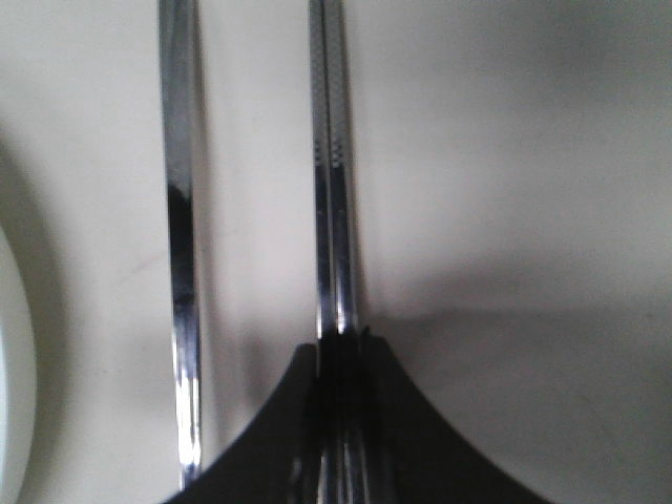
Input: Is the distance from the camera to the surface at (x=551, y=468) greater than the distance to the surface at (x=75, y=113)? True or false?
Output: False.
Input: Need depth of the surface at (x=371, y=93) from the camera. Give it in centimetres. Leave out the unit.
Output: 12.5
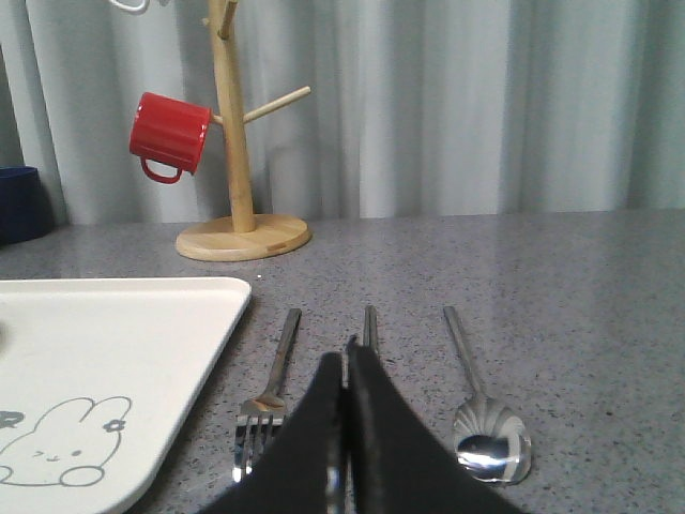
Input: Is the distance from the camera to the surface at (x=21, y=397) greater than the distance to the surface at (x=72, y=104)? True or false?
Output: False.
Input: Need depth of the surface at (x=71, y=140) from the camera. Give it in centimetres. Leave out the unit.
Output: 67.1
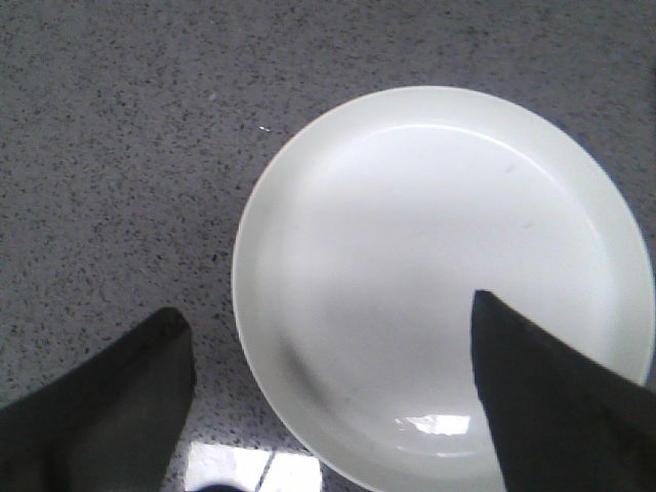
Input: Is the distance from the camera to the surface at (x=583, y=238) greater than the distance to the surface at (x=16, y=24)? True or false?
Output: False.
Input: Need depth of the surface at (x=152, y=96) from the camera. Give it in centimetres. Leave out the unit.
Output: 27.9
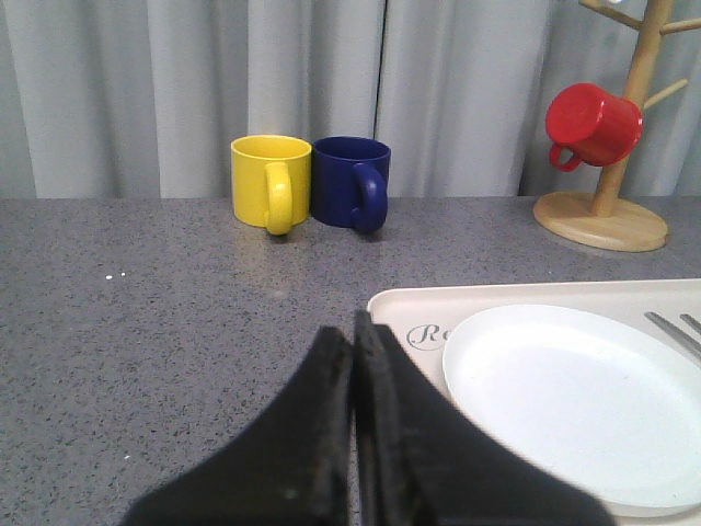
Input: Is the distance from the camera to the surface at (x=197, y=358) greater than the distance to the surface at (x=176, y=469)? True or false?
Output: True.
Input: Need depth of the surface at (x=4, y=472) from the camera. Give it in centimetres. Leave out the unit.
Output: 29.6
